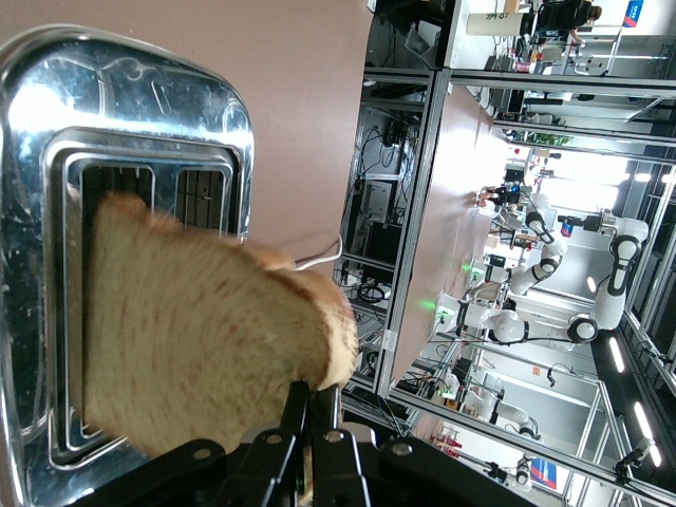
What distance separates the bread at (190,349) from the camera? 170 mm from the camera.
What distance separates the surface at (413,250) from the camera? 1463 mm from the camera.
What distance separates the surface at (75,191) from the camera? 171 mm from the camera.
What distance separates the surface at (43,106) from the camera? 153 mm from the camera.
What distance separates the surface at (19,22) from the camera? 288 mm from the camera.
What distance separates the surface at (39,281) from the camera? 167 mm from the camera.
